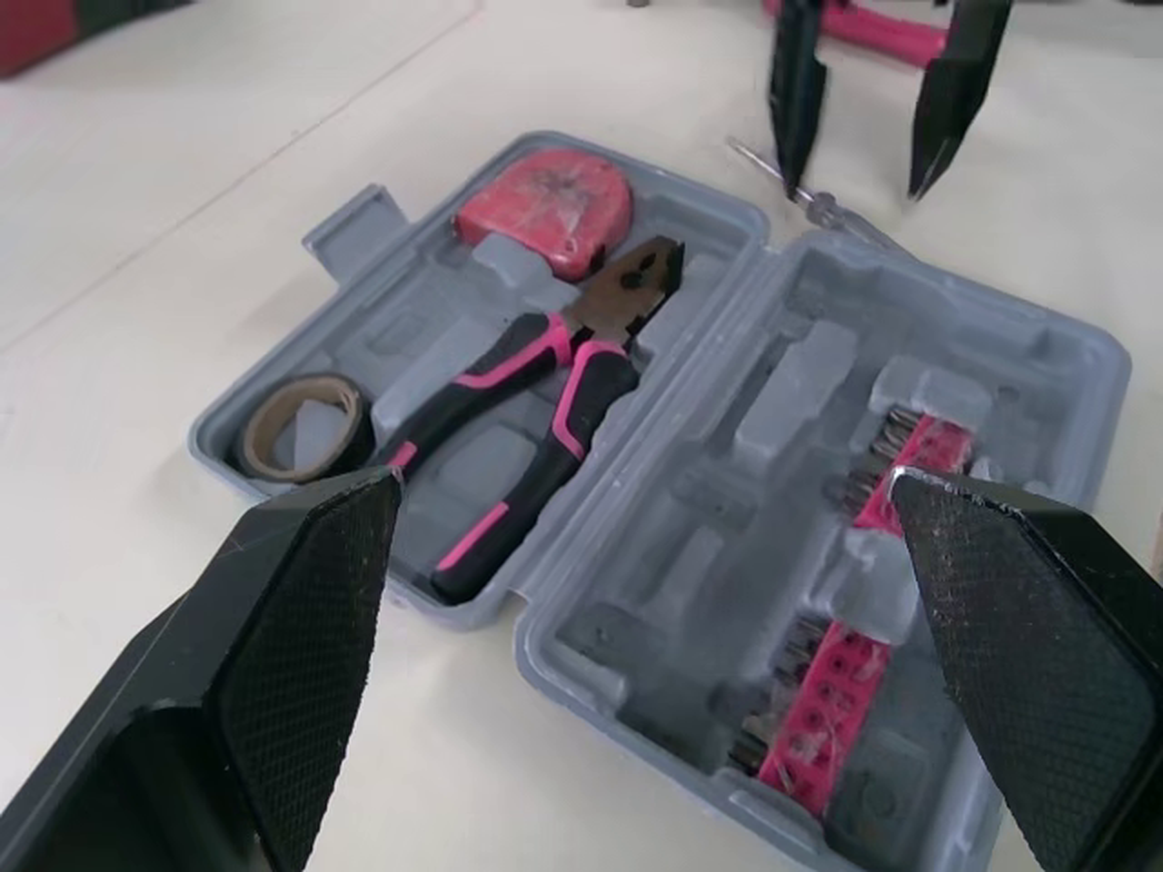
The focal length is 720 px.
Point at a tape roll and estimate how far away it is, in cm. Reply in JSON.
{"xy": [329, 389], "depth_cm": 23.8}
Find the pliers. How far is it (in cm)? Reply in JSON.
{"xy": [591, 335], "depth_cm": 24.8}
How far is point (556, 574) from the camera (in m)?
0.194
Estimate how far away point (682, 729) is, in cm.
18.6
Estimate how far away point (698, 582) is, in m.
0.206
